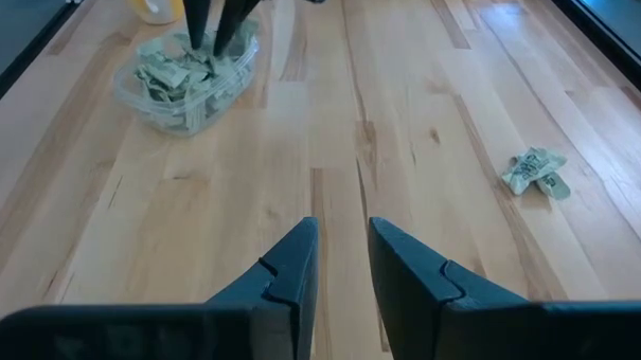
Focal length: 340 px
(1) is the spot at (346, 133) nearer to camera compared to the spot at (496, 36)
True or false?
Solution: true
(2) camera to the spot at (422, 299) distance pls
Measure in meters. No need to be exact.
Solution: 0.07 m
(3) Is the spot at (245, 284) or the spot at (117, 176) the nearer one?
Solution: the spot at (245, 284)
